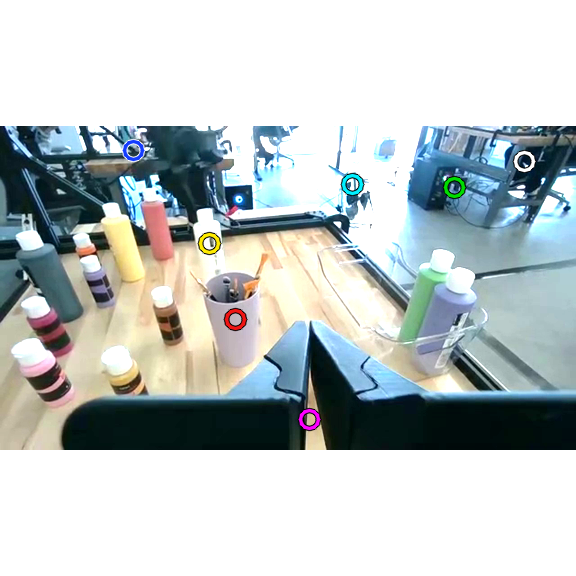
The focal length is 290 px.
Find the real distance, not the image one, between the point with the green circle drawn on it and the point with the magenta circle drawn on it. 3.58 m
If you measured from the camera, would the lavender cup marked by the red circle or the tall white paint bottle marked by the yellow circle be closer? the lavender cup
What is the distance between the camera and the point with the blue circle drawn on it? 1.63 m
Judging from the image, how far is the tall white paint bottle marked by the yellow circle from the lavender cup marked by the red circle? 0.21 m
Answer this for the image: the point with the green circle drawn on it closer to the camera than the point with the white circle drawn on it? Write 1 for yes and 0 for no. 0
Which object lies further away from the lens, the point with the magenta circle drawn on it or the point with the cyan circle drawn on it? the point with the cyan circle drawn on it
